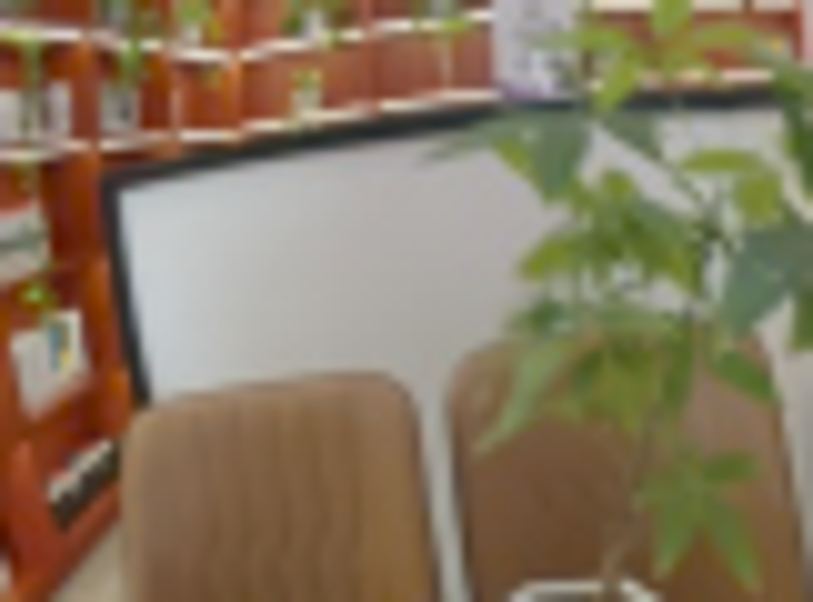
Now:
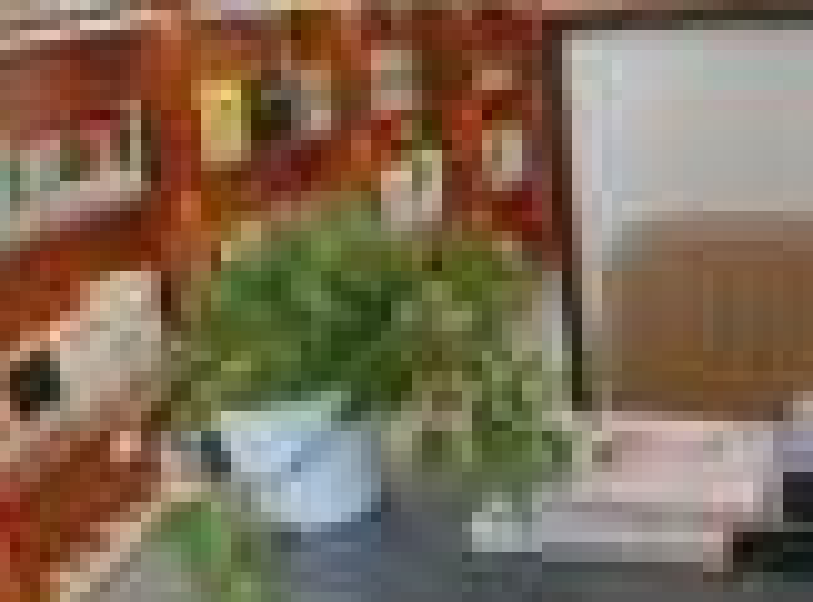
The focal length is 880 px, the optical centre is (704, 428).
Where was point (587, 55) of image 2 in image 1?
[144, 210]
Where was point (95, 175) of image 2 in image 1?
out of view
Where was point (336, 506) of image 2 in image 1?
out of view
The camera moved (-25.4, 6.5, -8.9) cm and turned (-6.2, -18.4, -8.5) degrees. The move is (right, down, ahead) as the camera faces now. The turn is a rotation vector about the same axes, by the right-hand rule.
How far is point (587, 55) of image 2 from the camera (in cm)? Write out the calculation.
Match in image 1: (144, 210)
Lens distortion: too large to triangulate
Depth by eye ~ 159.7 cm
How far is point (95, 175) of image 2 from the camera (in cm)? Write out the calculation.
Match in image 1: out of view, so can't triangulate
Depth by eye ~ 163.2 cm
